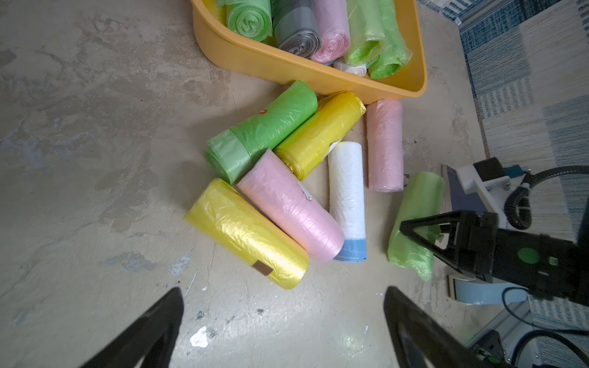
The lateral correction needed for the pink roll seen at column 271, row 185 is to the left.
The off-center distance of the yellow roll seen at column 221, row 215 from the gripper centerline is 5.6 centimetres left.
The axial distance from the jaws to the pink roll seen at column 271, row 185 is 11.8 centimetres.
Along where the gripper points, the separation between its tips and the yellow roll seen at column 221, row 215 is 8.9 centimetres.
